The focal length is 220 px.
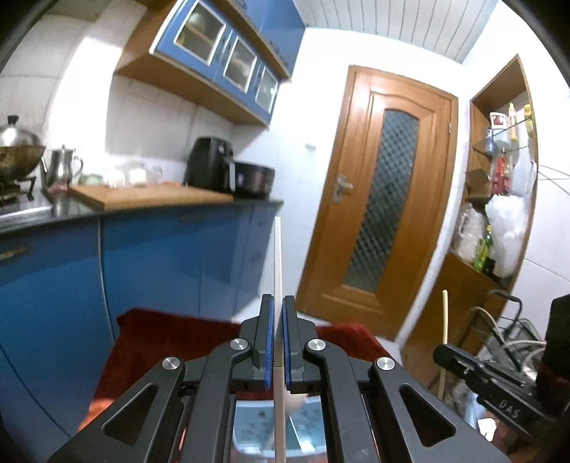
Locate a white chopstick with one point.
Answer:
(277, 256)

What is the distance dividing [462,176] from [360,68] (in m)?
1.039

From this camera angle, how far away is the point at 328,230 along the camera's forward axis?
1449mm

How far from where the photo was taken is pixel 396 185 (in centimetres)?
126.0

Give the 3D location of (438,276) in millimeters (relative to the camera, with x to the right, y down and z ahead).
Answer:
(1007, 210, 1134)

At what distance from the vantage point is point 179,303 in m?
0.798

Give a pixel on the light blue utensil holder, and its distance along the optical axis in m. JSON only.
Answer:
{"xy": [246, 427], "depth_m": 0.182}

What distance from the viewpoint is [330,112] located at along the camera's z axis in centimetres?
129.6

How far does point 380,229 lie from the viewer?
134.6cm

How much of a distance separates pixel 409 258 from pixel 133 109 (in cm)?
182.7

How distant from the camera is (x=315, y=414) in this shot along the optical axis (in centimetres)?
20.4

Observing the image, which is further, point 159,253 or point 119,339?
point 159,253

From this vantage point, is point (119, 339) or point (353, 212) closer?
point (119, 339)

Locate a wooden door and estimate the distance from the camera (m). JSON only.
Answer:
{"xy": [385, 199], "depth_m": 1.300}

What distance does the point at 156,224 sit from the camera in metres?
0.584

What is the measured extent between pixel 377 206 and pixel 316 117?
741 millimetres

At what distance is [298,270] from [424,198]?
102.7 centimetres

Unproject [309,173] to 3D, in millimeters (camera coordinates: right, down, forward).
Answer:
(195, -477, 1435)

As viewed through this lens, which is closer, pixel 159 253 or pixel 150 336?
pixel 150 336

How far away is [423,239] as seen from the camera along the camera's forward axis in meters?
1.252
